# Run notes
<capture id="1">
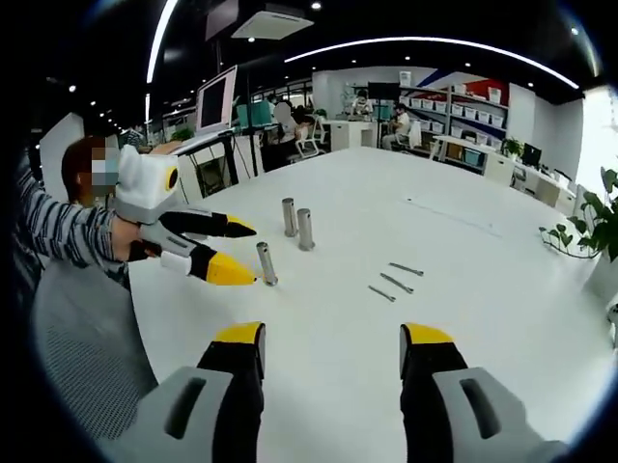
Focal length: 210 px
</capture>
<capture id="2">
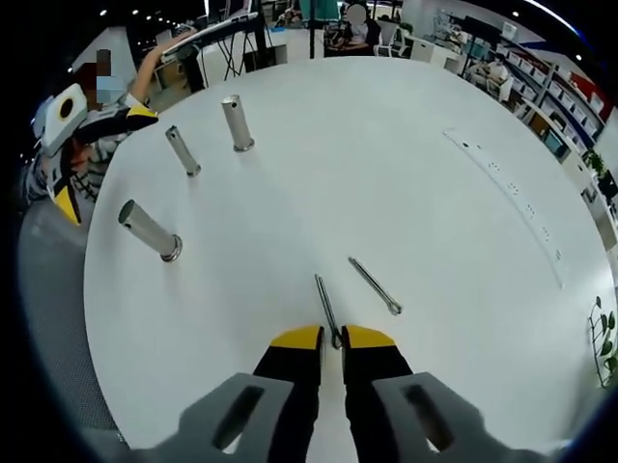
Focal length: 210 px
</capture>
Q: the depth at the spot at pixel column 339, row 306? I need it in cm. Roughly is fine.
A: 13
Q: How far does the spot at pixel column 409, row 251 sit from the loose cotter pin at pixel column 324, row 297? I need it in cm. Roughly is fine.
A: 7
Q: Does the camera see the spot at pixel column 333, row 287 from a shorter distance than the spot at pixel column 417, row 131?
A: yes
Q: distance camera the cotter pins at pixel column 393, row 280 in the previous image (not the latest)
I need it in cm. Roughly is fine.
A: 25
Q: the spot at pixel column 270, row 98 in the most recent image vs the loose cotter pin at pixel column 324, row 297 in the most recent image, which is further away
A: spot at pixel column 270, row 98 in the most recent image
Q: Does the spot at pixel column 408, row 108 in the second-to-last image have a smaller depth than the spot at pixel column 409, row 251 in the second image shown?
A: no
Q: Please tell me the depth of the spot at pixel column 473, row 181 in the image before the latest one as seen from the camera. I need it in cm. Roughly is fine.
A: 64
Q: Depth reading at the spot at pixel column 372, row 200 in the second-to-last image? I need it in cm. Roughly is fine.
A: 47
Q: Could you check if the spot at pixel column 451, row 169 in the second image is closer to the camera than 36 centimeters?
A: yes
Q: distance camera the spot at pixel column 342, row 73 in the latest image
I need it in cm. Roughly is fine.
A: 34
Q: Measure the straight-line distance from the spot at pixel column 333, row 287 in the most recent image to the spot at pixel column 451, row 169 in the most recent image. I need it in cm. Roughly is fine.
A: 19
